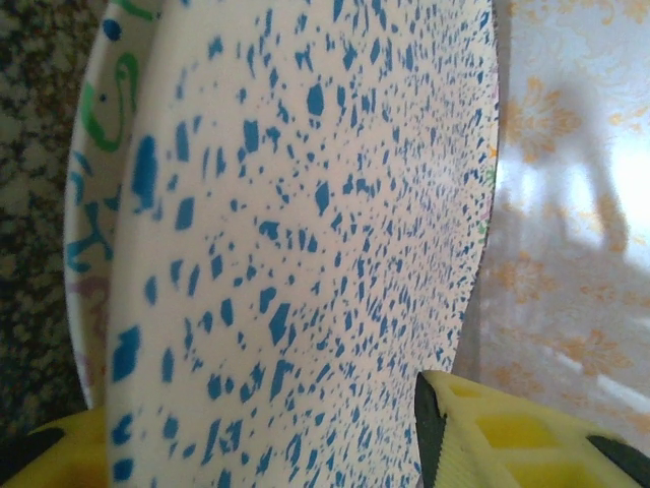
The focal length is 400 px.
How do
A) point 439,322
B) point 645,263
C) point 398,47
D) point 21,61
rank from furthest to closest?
point 645,263 → point 439,322 → point 398,47 → point 21,61

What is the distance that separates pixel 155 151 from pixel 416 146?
12.1 centimetres

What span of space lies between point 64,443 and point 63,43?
67mm

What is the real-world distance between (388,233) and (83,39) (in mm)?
105

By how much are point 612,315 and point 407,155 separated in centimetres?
28.4

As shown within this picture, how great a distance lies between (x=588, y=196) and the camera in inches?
11.07

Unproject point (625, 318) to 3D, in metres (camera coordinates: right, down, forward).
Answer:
(0.245, 0.059, 0.317)

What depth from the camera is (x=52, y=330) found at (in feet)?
0.243

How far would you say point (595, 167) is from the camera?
26.8 cm

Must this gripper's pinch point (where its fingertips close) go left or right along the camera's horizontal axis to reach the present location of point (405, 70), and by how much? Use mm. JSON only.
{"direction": "right", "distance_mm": 28}

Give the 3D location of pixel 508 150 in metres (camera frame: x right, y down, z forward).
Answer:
(0.140, -0.070, 0.294)

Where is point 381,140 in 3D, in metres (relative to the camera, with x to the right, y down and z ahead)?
(0.020, -0.034, 0.129)

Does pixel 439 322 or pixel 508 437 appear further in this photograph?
pixel 439 322

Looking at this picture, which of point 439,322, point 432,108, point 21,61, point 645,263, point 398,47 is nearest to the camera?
point 21,61

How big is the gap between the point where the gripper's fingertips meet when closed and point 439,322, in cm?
14.1

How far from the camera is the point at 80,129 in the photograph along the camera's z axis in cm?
7.0

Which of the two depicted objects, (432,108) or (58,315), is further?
(432,108)

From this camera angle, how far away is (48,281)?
73 millimetres

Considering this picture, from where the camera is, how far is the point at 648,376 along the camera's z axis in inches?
13.19

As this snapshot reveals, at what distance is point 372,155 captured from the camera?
0.125 meters

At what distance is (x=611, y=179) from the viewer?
0.875ft

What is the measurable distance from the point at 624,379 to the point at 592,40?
288 millimetres

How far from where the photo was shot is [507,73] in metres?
0.266

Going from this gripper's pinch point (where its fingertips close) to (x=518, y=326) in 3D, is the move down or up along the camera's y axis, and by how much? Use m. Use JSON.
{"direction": "down", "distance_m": 0.044}

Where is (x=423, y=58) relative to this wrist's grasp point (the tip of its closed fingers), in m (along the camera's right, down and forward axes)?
(0.037, -0.103, 0.052)

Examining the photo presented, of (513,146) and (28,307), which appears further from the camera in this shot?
(513,146)

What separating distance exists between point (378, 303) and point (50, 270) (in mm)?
105
